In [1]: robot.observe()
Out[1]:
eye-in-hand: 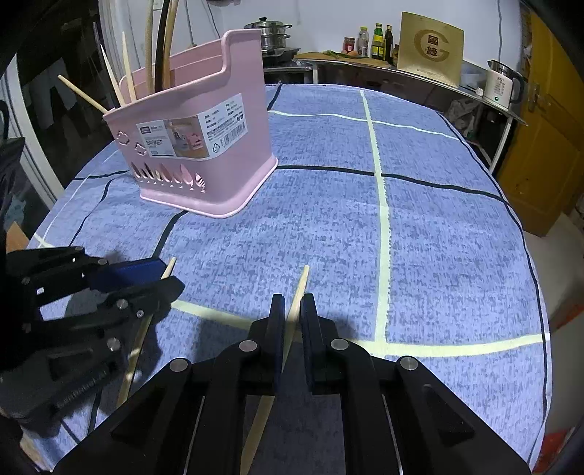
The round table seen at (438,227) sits 149mm from the camera.
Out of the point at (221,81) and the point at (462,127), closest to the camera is the point at (221,81).
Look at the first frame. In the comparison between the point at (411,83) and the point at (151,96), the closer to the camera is the point at (151,96).
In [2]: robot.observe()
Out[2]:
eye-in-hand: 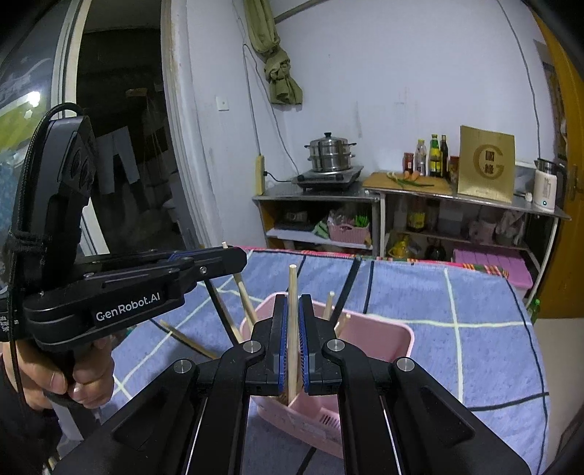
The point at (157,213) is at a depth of 2841mm.
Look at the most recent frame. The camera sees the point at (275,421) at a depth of 207mm.
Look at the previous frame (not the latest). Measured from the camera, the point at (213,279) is 140mm away.
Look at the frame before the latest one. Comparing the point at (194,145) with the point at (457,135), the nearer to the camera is the point at (194,145).
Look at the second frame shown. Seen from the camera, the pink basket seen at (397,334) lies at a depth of 166mm.
